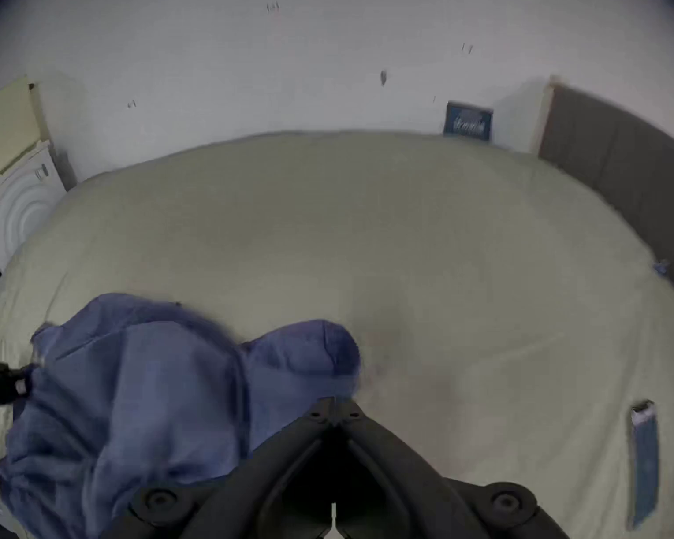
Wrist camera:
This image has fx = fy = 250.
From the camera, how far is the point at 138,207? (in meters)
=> The camera is separated from the point at 138,207 by 0.391 meters.
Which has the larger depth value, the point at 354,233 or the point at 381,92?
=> Between the point at 354,233 and the point at 381,92, the greater distance from the camera belongs to the point at 381,92.
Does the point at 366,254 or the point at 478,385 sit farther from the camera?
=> Between the point at 478,385 and the point at 366,254, the one that lies farther from the camera is the point at 366,254.
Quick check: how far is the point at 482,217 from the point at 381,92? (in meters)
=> Taking depth into account, the point at 482,217 and the point at 381,92 are 0.640 meters apart.
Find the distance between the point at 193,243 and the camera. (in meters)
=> From where the picture was taken, the point at 193,243 is about 0.280 meters away.
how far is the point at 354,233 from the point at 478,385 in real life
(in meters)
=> Measured in 3D, the distance from the point at 478,385 to the point at 354,233 is 0.189 meters.
